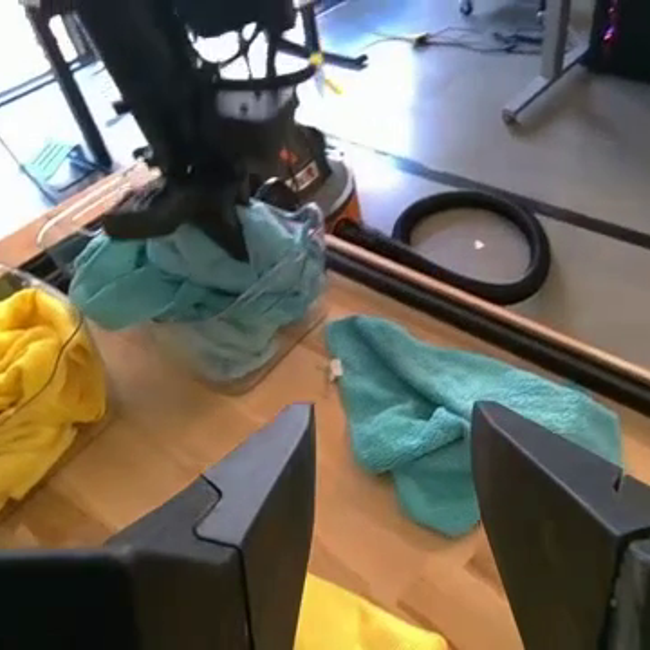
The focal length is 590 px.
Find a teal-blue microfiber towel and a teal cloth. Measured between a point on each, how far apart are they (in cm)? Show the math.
Teal-blue microfiber towel: at (414, 385), depth ≈ 48.9 cm
Teal cloth: at (168, 280), depth ≈ 50.0 cm
Offset across the image ≈ 22.6 cm
Depth offset = 50.0 − 48.9 = 1.1 cm
Straight-line distance = √(offset across the image² + depth offset²) = √(22.6² + 1.1²) = 22.6 cm
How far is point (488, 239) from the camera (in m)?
1.97
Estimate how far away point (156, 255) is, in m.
0.49
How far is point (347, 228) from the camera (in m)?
1.48
